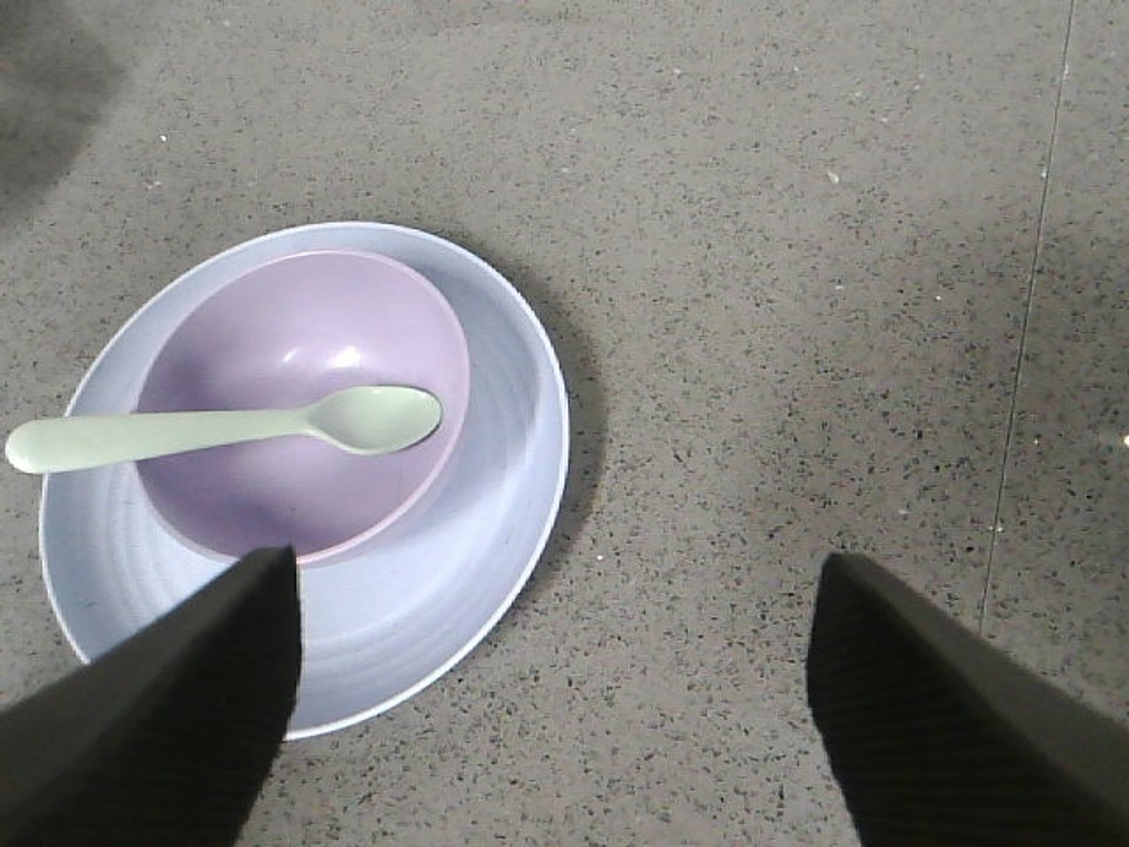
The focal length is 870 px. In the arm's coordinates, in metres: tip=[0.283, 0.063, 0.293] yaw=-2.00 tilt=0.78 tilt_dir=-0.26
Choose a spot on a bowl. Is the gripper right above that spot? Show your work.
Bowl: at (311, 325)
Where the gripper would land: (654, 707)
Offset right in the image ≈ -0.151 m
Offset up in the image ≈ 0.165 m
Image right, in the arm's axes = (cos(yaw), sin(yaw)) = (cos(-2.00), sin(-2.00)) = (-0.416, -0.909)
Image up, in the arm's axes = (-sin(yaw), cos(yaw)) = (0.909, -0.416)
Move = offset right · image right + offset up · image up = -0.151 · (-0.416, -0.909) + 0.165 · (0.909, -0.416) = (0.213, 0.069) m
Target = tip + move = (0.283, 0.063) + (0.213, 0.069) = (0.496, 0.132) m
Distance to move = √(0.213² + 0.069²) = 0.224 m
Lined up (within 0.02 m)? 0.224 ≥ 0.02, so no
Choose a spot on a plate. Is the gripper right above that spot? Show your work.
Plate: at (394, 609)
Where the gripper would land: (654, 707)
Offset right in the image ≈ -0.101 m
Offset up in the image ≈ 0.036 m
Image right, in the arm's axes = (cos(yaw), sin(yaw)) = (cos(-2.00), sin(-2.00)) = (-0.416, -0.909)
Image up, in the arm's axes = (-sin(yaw), cos(yaw)) = (0.909, -0.416)
Move = offset right · image right + offset up · image up = -0.101 · (-0.416, -0.909) + 0.036 · (0.909, -0.416) = (0.075, 0.077) m
Target = tip + move = (0.283, 0.063) + (0.075, 0.077) = (0.358, 0.140) m
Distance to move = √(0.075² + 0.077²) = 0.107 m
Lined up (within 0.02 m)? 0.107 ≥ 0.02, so no
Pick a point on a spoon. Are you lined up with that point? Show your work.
Spoon: at (371, 419)
Where the gripper would land: (654, 707)
Offset right in the image ≈ -0.117 m
Offset up in the image ≈ 0.116 m
Image right, in the arm's axes = (cos(yaw), sin(yaw)) = (cos(-2.00), sin(-2.00)) = (-0.416, -0.909)
Image up, in the arm's axes = (-sin(yaw), cos(yaw)) = (0.909, -0.416)
Move = offset right · image right + offset up · image up = -0.117 · (-0.416, -0.909) + 0.116 · (0.909, -0.416) = (0.154, 0.058) m
Target = tip + move = (0.283, 0.063) + (0.154, 0.058) = (0.437, 0.121) m
Distance to move = √(0.154² + 0.058²) = 0.165 m
Lined up (within 0.02 m)? 0.165 ≥ 0.02, so no
